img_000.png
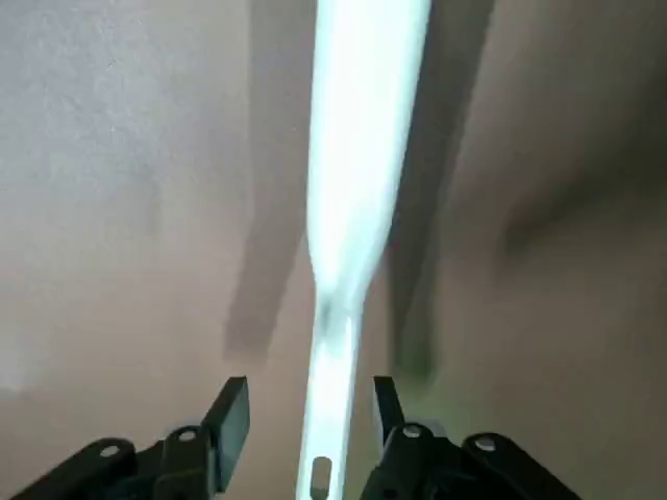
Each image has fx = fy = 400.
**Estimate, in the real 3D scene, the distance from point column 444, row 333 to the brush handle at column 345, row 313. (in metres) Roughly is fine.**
0.11 metres

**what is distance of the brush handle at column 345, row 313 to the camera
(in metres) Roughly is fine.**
0.19 metres

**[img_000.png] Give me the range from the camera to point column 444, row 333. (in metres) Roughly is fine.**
0.27 metres

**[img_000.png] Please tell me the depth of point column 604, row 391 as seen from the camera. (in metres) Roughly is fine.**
0.28 metres

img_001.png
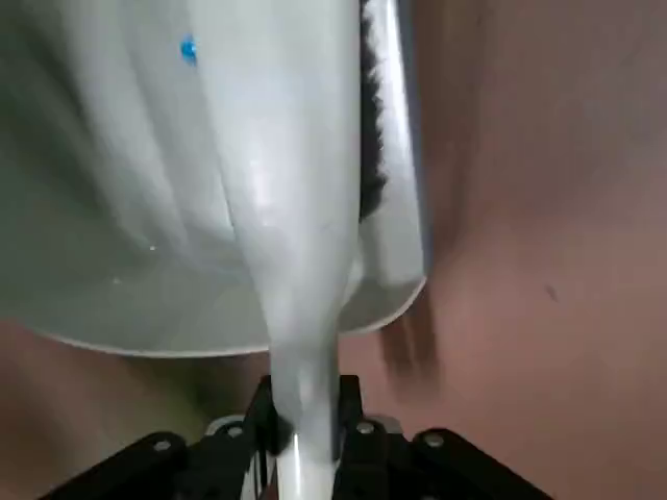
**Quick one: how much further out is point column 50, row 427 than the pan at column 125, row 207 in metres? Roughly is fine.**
0.11 metres

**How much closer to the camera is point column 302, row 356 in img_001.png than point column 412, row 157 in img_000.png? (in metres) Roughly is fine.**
0.09 metres

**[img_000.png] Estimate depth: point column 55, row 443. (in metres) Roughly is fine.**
0.34 metres

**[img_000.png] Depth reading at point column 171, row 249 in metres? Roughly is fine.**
0.25 metres

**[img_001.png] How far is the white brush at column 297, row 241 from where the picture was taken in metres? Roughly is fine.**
0.11 metres

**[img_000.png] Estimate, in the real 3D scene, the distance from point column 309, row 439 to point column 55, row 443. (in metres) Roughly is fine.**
0.27 metres

